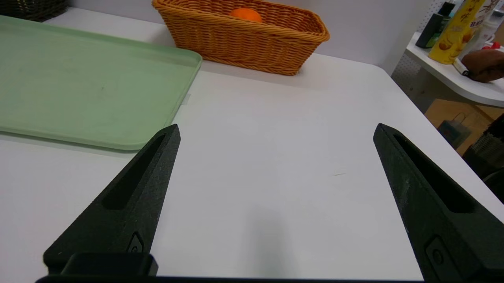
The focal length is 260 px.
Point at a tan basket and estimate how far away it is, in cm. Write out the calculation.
Location: (270, 46)
Edges: (161, 16), (317, 46)
Apparent size = √((317 - 161)² + (46 - 16)²) = 159 px
Physical size ≈ 25.2 cm
Depth = focal length · physical size / apparent size = 260 · 25.2 / 159 = 41.2 cm
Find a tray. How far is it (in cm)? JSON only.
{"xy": [95, 87], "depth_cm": 33.7}
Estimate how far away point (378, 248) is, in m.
0.22
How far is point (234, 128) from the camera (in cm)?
32.2
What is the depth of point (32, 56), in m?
0.37
